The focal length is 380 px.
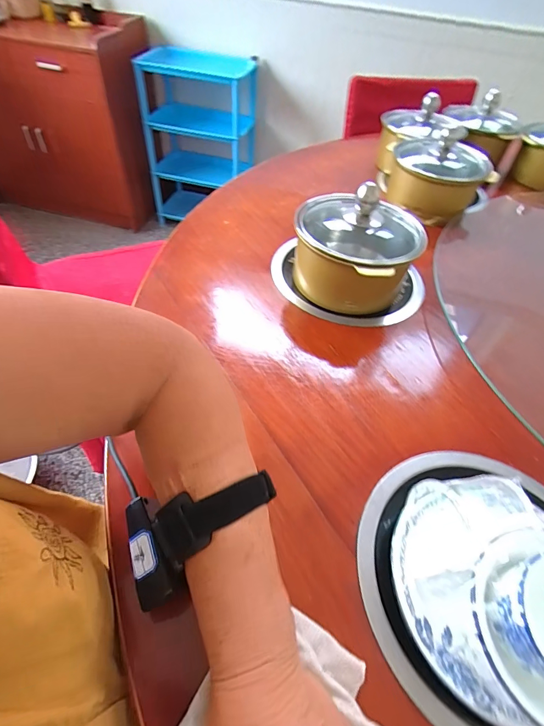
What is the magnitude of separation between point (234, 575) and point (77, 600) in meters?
0.085

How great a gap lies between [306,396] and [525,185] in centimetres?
82.3

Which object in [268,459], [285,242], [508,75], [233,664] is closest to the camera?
[233,664]

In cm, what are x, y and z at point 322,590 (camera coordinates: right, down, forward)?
(3.8, 17.2, 28.7)

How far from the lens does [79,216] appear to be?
6.348 feet

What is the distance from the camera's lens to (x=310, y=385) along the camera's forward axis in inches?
16.44

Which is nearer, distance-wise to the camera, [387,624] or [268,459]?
[387,624]

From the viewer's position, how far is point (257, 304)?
19.35 inches

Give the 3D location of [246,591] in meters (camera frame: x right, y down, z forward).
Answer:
(-0.015, 0.134, 0.223)

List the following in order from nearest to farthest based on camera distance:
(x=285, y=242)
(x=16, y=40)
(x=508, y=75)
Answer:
(x=285, y=242)
(x=16, y=40)
(x=508, y=75)

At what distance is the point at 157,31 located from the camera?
1.757 metres

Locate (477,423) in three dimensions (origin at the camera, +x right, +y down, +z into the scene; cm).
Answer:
(22.3, 6.5, 41.0)

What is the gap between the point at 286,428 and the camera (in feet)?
1.243

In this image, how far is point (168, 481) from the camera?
23.9 centimetres

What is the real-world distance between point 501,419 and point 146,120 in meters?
1.759

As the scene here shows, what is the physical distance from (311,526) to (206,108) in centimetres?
192.3

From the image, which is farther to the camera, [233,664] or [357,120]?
[357,120]

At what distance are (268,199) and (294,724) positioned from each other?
2.274 ft

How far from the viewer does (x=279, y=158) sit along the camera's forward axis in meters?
0.790

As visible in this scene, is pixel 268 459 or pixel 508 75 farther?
pixel 508 75

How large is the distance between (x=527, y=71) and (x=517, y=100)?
103 millimetres

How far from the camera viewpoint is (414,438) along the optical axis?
0.387 meters

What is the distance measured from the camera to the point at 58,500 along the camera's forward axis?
0.277m
